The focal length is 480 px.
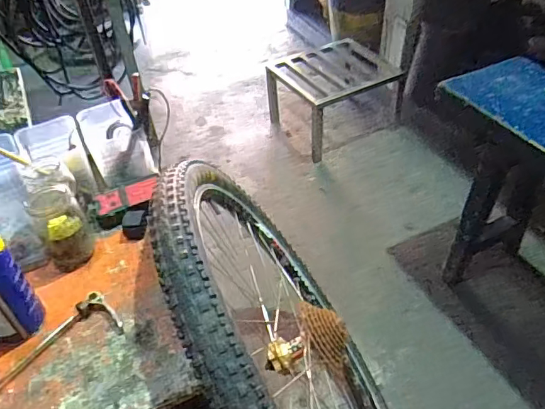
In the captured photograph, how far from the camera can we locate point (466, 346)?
1.039 m

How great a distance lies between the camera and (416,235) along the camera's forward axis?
1.235 meters

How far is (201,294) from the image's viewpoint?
0.456 metres

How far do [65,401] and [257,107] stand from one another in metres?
1.441

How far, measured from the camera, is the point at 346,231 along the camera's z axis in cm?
127.6

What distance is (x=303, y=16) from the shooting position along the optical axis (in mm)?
2176

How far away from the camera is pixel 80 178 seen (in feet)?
2.364

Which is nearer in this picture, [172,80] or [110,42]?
[110,42]

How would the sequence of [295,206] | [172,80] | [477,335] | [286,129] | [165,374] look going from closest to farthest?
[165,374]
[477,335]
[295,206]
[286,129]
[172,80]

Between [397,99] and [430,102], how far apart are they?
0.476ft

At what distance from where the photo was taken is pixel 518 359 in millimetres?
1057

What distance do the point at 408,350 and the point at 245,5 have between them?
78.58 inches

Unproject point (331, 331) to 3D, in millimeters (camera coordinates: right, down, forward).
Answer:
(85, 183, 695)

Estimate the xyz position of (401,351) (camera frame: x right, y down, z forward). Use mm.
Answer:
(279, 316, 1040)

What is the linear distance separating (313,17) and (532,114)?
1.420 metres

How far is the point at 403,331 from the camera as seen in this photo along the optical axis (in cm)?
107.5

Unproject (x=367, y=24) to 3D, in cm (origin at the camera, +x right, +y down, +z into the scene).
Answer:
(33.2, -62.6, 168.3)

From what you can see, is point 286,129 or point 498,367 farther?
point 286,129

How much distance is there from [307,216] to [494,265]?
1.584 feet

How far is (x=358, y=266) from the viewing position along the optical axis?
4.012 feet

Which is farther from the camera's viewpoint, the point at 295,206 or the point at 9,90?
the point at 295,206

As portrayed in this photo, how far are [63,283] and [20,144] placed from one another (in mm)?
236

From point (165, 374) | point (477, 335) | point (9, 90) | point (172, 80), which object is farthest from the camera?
point (172, 80)
